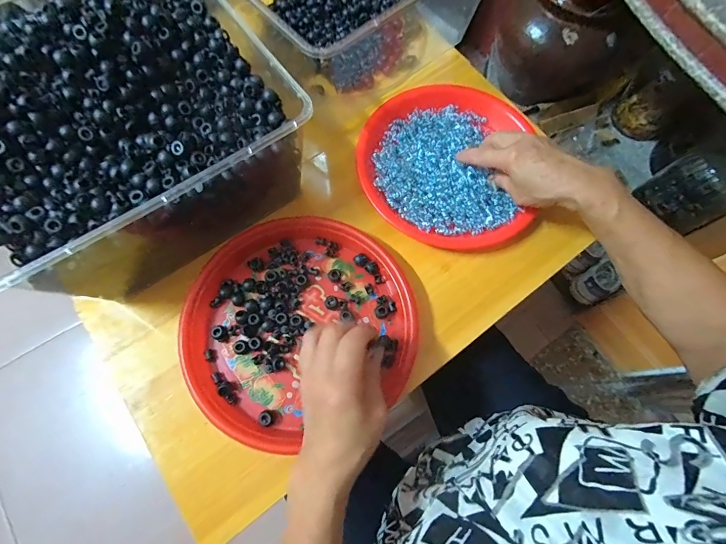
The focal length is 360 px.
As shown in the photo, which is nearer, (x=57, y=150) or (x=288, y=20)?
(x=57, y=150)

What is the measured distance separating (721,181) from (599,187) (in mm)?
706

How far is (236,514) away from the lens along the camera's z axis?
1.199 feet

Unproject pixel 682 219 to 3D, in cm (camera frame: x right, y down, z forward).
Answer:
(77.5, -12.7, 88.5)

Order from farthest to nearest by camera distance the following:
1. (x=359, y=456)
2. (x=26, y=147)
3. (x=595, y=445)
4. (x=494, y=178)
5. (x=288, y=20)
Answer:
(x=288, y=20), (x=494, y=178), (x=26, y=147), (x=359, y=456), (x=595, y=445)

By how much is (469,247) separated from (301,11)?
43.1 centimetres

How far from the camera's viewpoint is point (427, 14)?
1.760 feet

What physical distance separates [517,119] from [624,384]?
0.780 m

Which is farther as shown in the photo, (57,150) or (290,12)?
(290,12)

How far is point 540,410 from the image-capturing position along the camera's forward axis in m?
0.361

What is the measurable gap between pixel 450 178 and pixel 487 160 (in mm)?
55

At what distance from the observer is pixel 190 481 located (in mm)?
359

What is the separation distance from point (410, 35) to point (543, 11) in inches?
21.58

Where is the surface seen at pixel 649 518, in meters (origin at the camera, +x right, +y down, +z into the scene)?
(0.148, 0.127, 0.188)

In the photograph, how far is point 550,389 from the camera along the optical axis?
19.33 inches

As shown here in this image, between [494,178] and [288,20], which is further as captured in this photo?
[288,20]

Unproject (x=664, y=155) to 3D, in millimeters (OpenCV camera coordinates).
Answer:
(836, -323, 1011)

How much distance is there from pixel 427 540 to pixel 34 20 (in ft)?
1.800

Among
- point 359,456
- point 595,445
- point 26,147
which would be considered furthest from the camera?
point 26,147

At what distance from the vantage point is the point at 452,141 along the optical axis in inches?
18.29

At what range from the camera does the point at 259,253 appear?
419mm

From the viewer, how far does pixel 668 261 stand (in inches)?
13.22

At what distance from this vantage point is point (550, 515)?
21.0 centimetres
